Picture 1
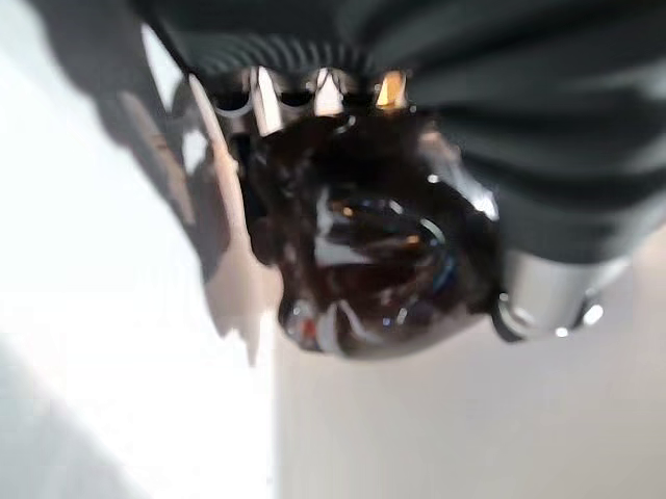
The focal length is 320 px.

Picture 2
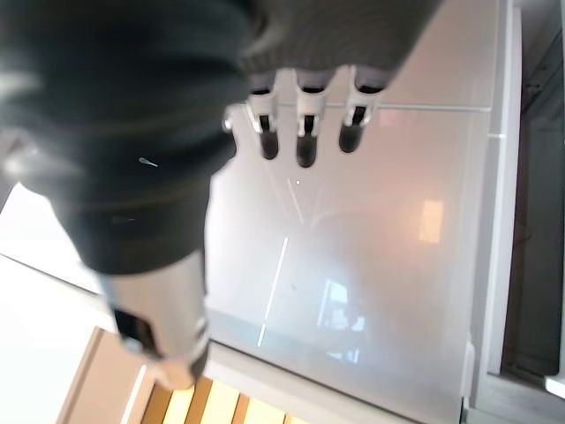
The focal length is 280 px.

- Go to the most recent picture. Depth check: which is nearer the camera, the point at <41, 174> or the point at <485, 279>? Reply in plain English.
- The point at <41, 174> is closer.
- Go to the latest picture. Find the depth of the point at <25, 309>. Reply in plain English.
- Approximately 670 mm.
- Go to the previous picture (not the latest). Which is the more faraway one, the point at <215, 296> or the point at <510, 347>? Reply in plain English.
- The point at <510, 347> sits farther back.
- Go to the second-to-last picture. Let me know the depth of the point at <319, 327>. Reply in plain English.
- Approximately 97 mm.
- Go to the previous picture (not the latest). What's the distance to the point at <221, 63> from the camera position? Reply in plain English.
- About 77 mm from the camera.
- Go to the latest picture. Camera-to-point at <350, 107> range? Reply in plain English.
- 147 mm from the camera.
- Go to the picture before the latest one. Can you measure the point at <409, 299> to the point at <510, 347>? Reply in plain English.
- Looks like 166 mm.
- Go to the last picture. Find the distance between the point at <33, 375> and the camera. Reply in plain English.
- I'd estimate 630 mm.
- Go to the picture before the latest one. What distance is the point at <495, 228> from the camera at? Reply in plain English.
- That's 76 mm.
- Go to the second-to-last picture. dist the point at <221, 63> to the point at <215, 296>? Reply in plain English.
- Around 75 mm, point to point.
